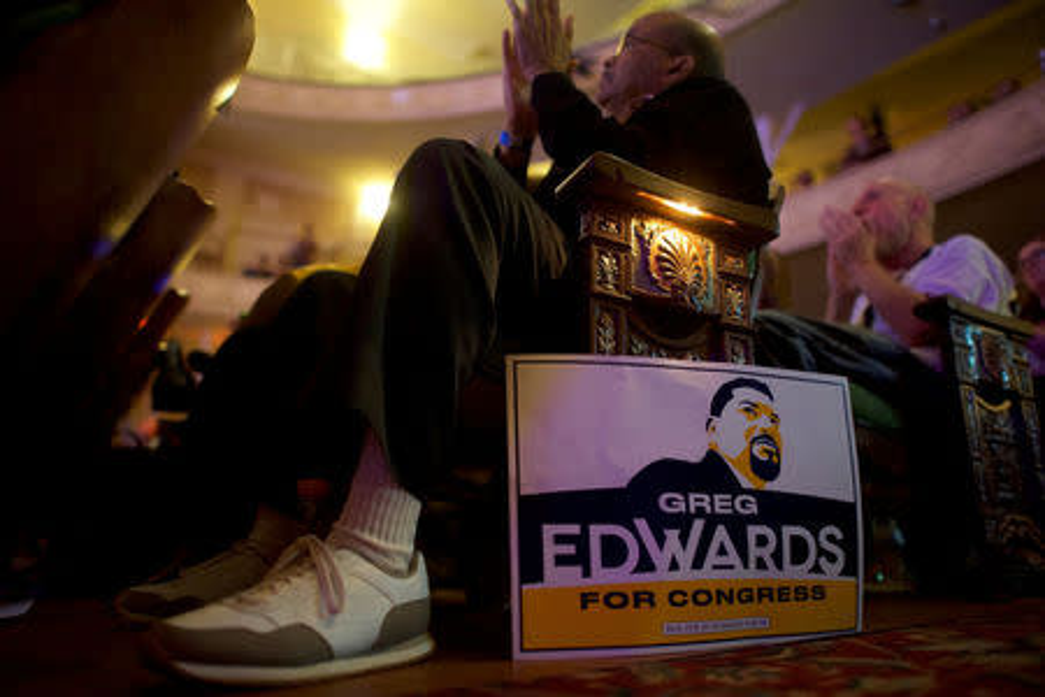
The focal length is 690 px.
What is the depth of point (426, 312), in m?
0.76
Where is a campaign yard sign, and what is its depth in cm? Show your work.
Position in the image: (679, 505)
Endpoints: (512, 496), (855, 519)
Size in pixels = √((855 − 512)² + (519 − 496)²) = 344 px
True size ≈ 39.1 cm
Distance from the camera = focal length × true size ÷ size in pixels = 690 × 39.1 ÷ 344 = 78.4 cm
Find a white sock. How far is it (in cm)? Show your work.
Position in the image: (377, 514)
Endpoints: (368, 428), (386, 570)
Size in pixels = √((386 − 368)² + (570 − 428)²) = 143 px
True size ≈ 15.3 cm
Distance from the camera = focal length × true size ÷ size in pixels = 690 × 15.3 ÷ 143 = 73.8 cm
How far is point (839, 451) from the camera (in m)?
0.88
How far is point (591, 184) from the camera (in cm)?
88.4
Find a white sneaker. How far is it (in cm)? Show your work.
Position in the image: (303, 623)
Endpoints: (152, 651), (428, 600)
Size in pixels = √((428 − 152)² + (651 − 600)²) = 281 px
True size ≈ 26.8 cm
Distance from the camera = focal length × true size ÷ size in pixels = 690 × 26.8 ÷ 281 = 65.8 cm
